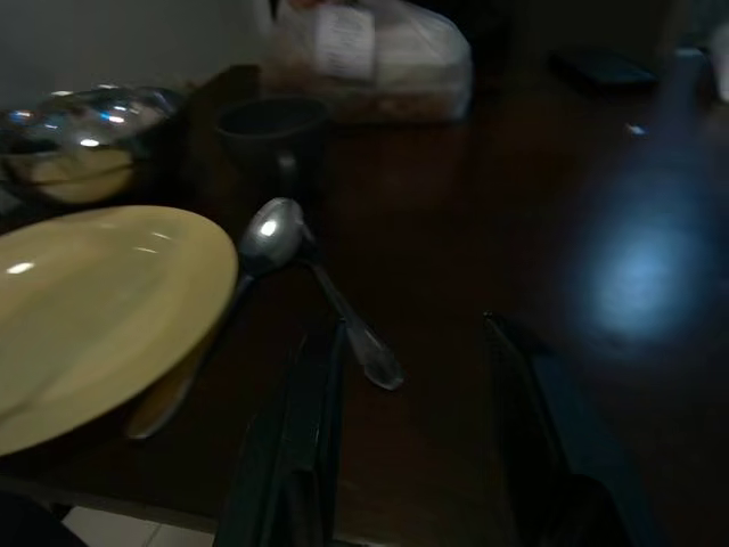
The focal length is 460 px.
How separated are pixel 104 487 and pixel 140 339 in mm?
77

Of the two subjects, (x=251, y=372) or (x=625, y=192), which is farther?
(x=625, y=192)

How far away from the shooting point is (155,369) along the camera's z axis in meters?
0.205

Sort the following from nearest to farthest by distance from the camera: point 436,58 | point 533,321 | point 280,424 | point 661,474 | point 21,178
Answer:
point 280,424 → point 661,474 → point 533,321 → point 21,178 → point 436,58

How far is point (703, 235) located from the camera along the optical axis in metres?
0.292

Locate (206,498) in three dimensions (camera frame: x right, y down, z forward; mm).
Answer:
(-62, 91, 178)

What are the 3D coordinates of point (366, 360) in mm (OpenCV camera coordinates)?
(0, 45, 221)

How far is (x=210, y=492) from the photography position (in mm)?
180

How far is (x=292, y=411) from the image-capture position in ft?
0.234

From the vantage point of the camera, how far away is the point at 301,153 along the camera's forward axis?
328 millimetres

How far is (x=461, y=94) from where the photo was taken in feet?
1.493

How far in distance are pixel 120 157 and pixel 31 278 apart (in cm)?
10.0

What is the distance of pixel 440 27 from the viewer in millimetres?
427

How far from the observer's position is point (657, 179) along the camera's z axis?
0.348 metres

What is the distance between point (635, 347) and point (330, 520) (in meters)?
0.207

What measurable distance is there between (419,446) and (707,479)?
11.0 centimetres

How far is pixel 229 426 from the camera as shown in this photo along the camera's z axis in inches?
7.96

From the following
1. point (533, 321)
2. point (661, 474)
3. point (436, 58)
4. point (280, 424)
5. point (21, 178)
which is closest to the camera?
point (280, 424)

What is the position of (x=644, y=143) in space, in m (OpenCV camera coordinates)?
(0.242, -0.107, 0.397)

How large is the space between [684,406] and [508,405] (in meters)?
0.166

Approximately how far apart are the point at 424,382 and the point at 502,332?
0.126 m

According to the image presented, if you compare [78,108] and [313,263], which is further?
[78,108]

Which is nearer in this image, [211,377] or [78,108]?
[211,377]
